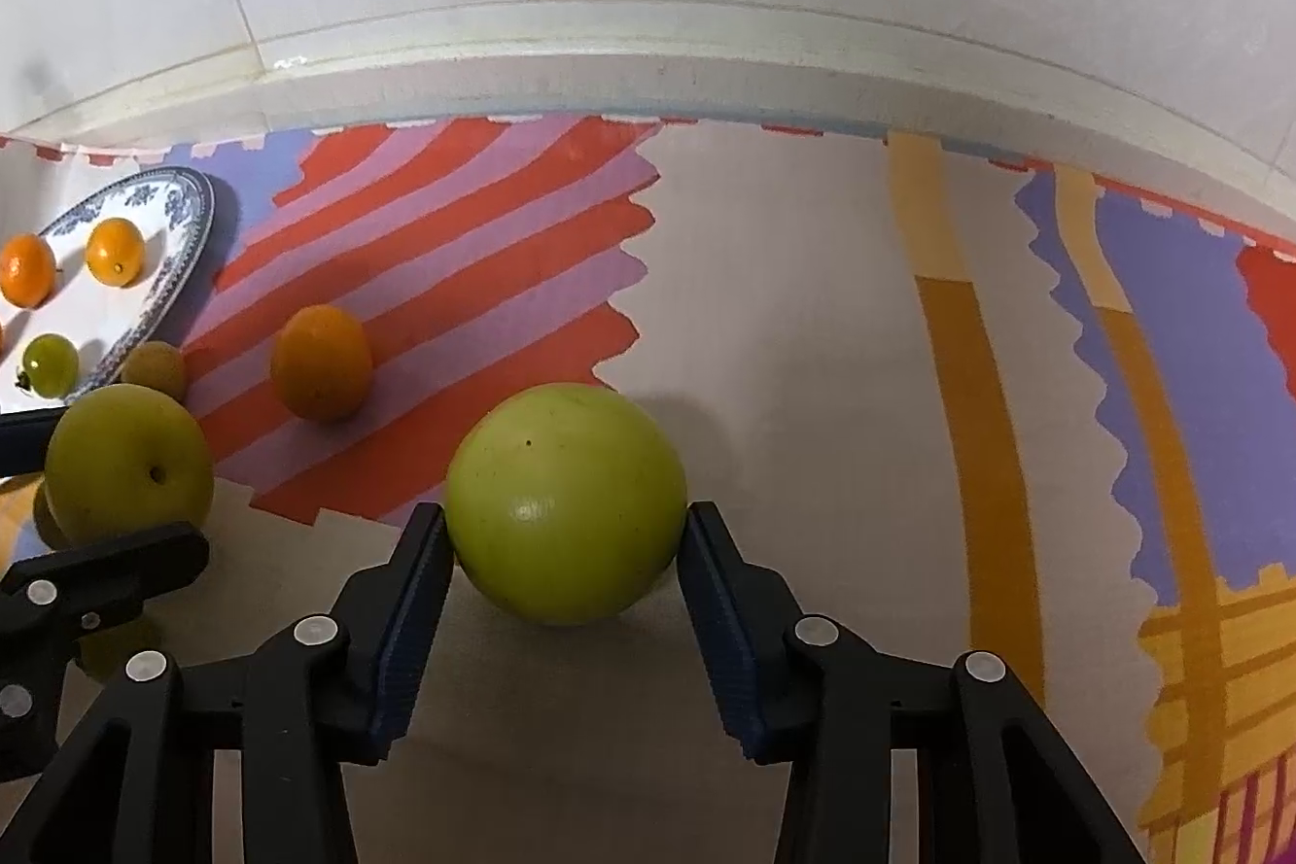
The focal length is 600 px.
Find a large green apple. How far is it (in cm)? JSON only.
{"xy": [564, 495], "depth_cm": 9.8}
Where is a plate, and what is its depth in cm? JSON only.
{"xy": [169, 201], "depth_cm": 26.0}
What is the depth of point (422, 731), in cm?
11.5
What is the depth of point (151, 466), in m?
0.12
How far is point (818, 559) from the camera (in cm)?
13.1
